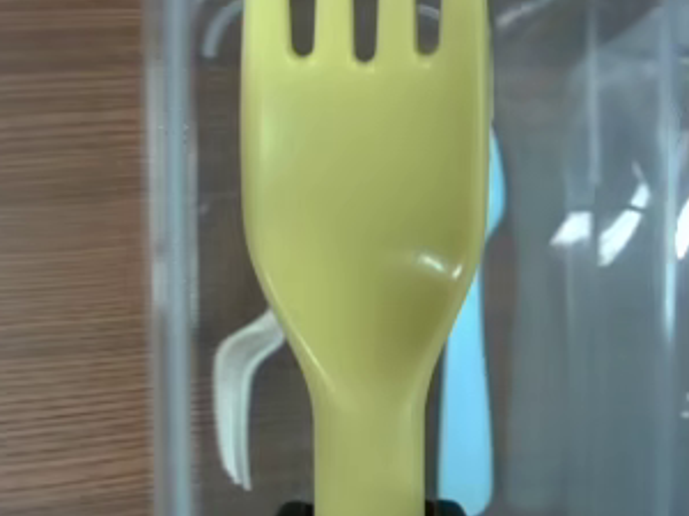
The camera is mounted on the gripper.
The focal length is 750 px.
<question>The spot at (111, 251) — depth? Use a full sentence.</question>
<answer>The estimated depth of the spot at (111, 251) from the camera is 25.7cm.</answer>
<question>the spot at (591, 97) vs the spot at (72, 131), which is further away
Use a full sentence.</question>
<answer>Of the pair the spot at (591, 97) and the spot at (72, 131), the one farther out is the spot at (591, 97).</answer>
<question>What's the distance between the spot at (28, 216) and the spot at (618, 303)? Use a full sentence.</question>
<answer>The straight-line distance between the spot at (28, 216) and the spot at (618, 303) is 22.5cm.</answer>
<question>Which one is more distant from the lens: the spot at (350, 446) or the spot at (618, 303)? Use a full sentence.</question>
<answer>Between the spot at (350, 446) and the spot at (618, 303), the greater distance from the camera belongs to the spot at (618, 303).</answer>
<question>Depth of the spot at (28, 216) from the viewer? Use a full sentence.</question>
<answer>The distance from the camera to the spot at (28, 216) is 25.1cm.</answer>
